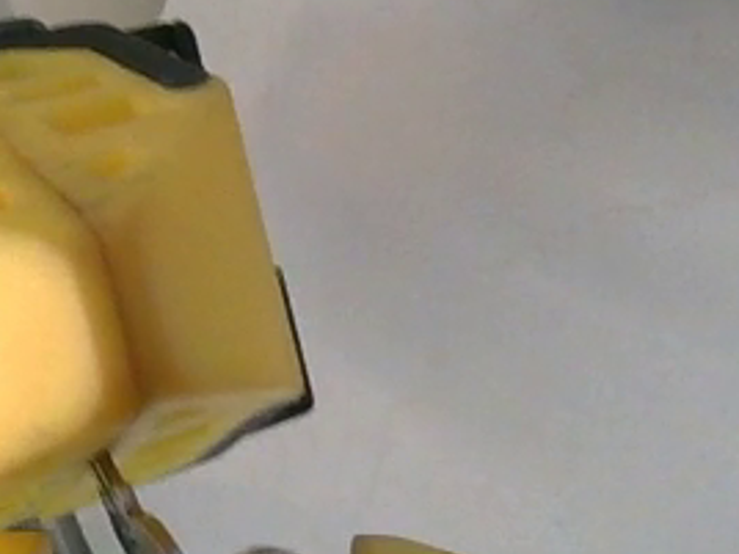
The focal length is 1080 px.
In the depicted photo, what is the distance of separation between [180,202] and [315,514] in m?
0.324

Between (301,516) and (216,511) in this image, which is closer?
(301,516)

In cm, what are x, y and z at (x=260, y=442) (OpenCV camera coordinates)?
(-4.5, 6.7, 44.4)

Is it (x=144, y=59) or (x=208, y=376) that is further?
(x=144, y=59)

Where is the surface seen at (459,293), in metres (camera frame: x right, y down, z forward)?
(0.028, 0.005, 0.369)

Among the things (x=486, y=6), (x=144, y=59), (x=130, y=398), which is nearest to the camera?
(x=130, y=398)

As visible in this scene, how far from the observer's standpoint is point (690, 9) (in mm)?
322

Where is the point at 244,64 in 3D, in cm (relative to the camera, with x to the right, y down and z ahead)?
(-6.7, -11.4, 57.1)

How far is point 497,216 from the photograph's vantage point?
365 millimetres

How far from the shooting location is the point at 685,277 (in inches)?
11.70

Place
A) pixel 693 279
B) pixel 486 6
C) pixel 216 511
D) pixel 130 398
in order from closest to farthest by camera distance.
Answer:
pixel 130 398
pixel 693 279
pixel 486 6
pixel 216 511

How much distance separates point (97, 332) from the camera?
7.6cm

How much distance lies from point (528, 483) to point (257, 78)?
0.298 m

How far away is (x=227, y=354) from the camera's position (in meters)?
0.090

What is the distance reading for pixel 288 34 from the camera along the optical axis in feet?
1.755

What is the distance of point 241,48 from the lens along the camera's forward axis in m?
0.581

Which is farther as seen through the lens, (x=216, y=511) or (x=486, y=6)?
(x=216, y=511)

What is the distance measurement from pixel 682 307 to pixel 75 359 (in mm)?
241

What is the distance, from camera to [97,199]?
0.083 metres

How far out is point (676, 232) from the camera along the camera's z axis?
304mm

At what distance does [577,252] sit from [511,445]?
5.9 centimetres

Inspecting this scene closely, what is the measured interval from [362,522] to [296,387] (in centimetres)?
28.2
